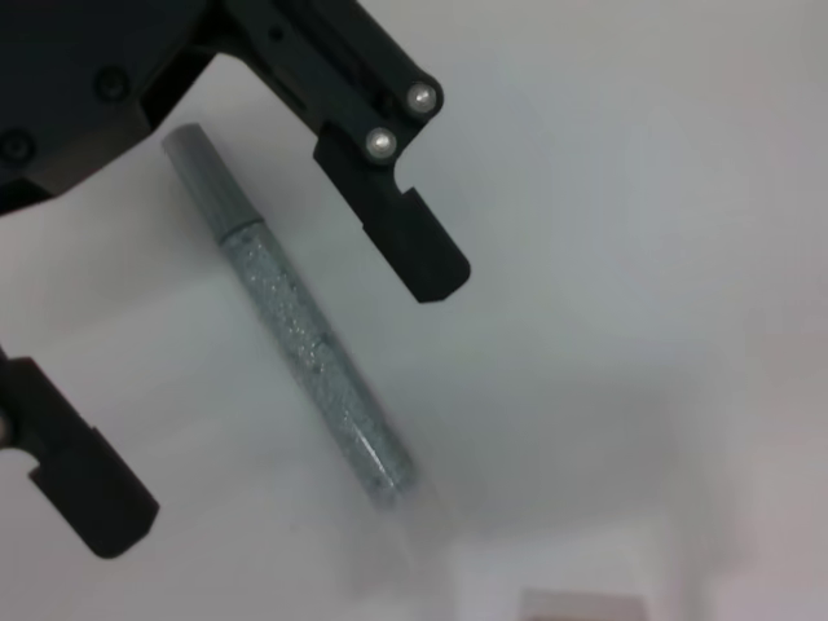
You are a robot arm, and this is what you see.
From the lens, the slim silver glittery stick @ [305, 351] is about 0.20 m away.
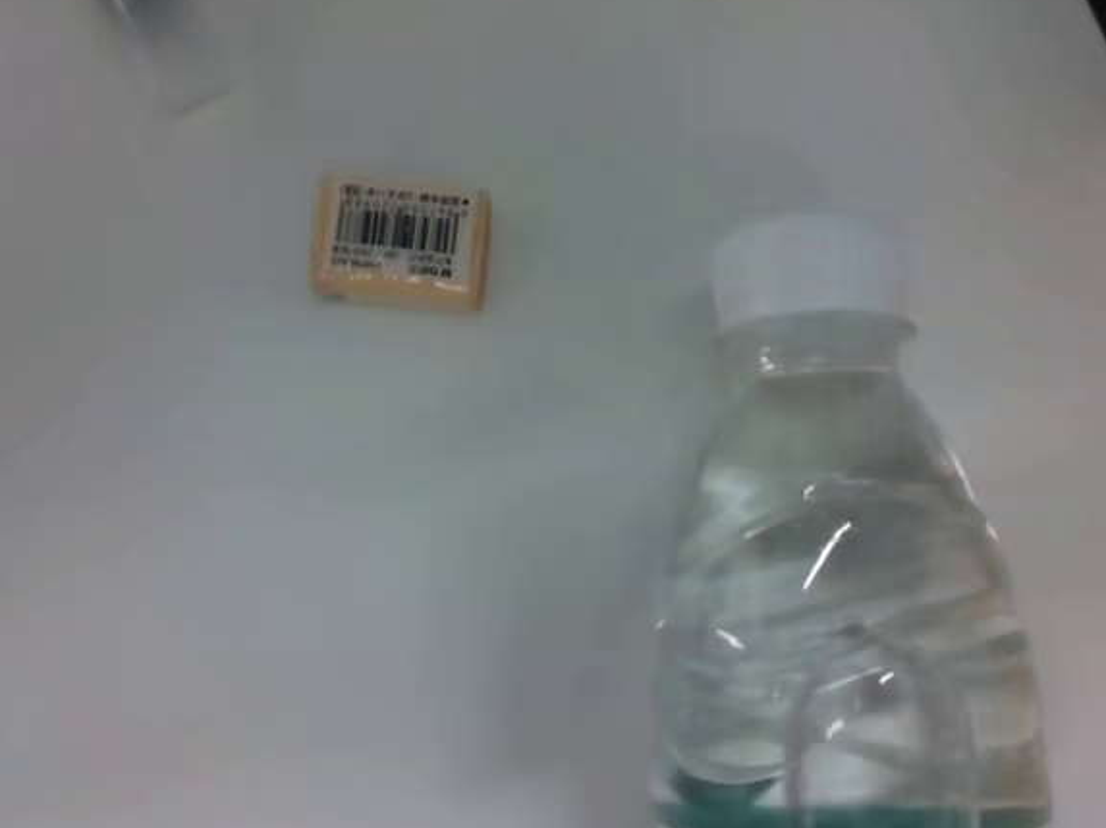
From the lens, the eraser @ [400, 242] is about 0.21 m away.
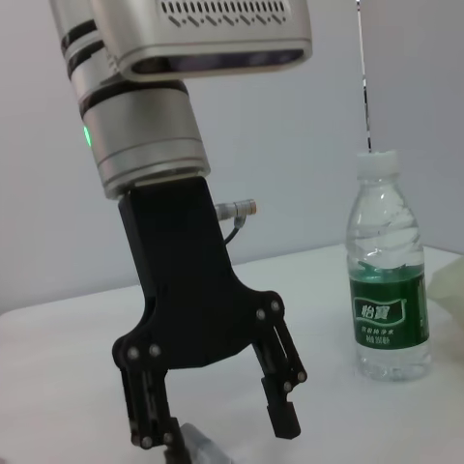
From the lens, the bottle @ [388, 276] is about 0.43 m away.
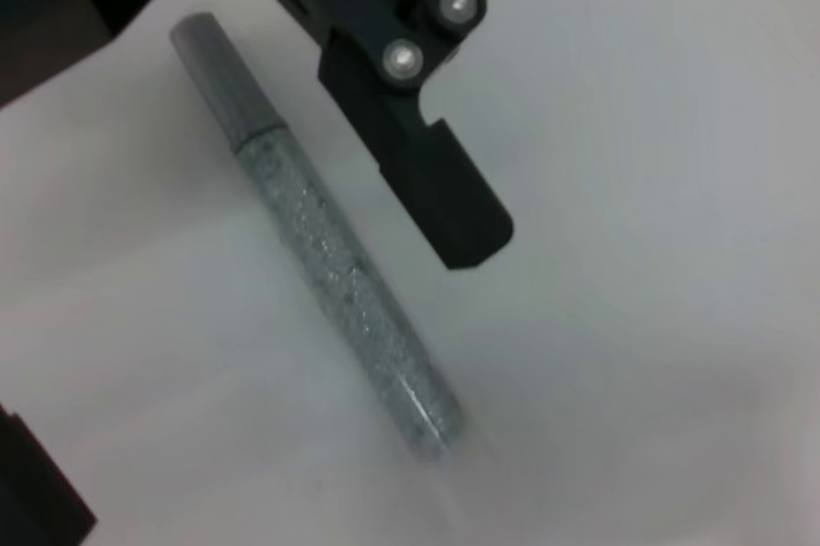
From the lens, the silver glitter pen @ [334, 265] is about 0.19 m away.
